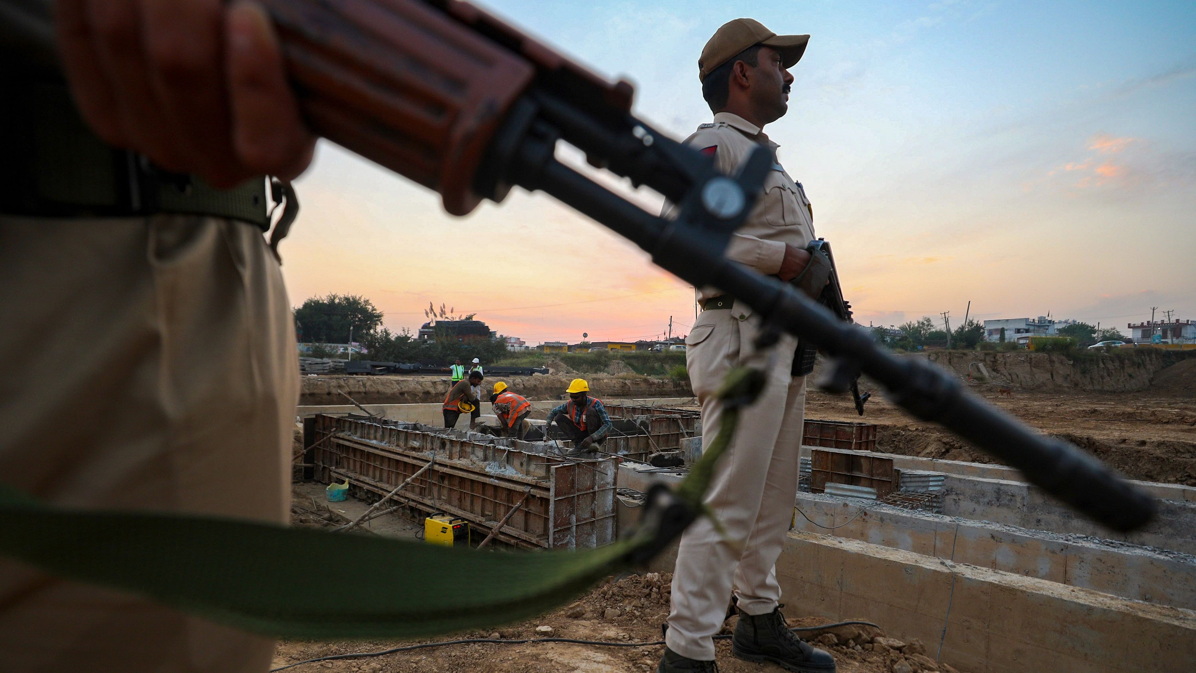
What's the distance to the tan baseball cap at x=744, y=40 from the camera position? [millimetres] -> About 1985 millimetres.
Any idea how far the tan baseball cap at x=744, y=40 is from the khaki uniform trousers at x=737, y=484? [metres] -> approx 1.243 metres
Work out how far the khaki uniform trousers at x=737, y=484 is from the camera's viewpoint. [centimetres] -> 176.2 centimetres.
